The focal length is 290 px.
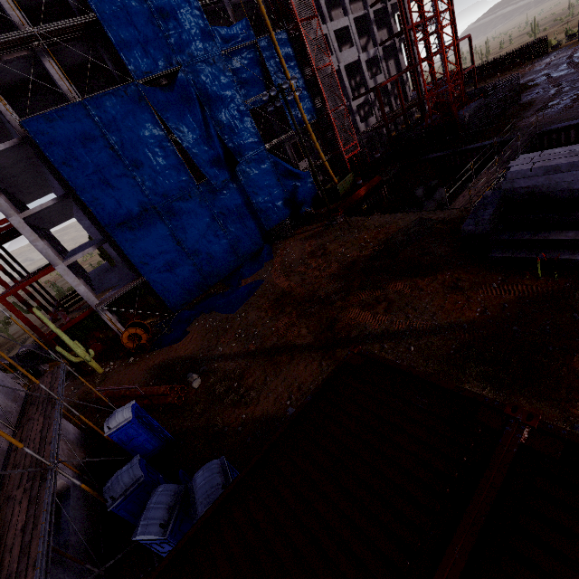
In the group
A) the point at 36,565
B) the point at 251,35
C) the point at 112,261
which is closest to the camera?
the point at 36,565

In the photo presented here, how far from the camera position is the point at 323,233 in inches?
993

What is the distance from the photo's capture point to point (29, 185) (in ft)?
104

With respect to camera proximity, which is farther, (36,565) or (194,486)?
(194,486)

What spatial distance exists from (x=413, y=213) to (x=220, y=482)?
20.0m

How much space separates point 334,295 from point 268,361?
5476 millimetres

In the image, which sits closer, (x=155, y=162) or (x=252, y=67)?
(x=155, y=162)

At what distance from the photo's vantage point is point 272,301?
19328mm

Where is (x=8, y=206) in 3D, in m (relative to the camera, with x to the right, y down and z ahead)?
(-18.88, -5.56, 19.45)

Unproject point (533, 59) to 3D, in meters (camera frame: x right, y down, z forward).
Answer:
(40.19, -37.95, 47.72)

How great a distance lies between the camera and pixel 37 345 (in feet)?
85.8

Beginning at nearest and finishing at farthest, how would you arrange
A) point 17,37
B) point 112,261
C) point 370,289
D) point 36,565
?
point 36,565, point 370,289, point 17,37, point 112,261

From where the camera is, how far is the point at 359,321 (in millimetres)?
13797

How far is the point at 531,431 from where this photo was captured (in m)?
3.01

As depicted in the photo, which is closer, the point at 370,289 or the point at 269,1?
the point at 370,289

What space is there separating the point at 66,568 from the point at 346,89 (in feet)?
145

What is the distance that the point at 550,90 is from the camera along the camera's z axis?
98.3ft

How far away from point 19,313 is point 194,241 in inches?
521

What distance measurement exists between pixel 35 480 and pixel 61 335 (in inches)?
629

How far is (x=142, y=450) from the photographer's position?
12.3m

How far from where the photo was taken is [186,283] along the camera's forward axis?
25375 mm

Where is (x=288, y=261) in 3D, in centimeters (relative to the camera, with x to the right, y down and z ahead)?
(-11, -225, 2358)

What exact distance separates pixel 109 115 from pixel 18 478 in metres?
22.3
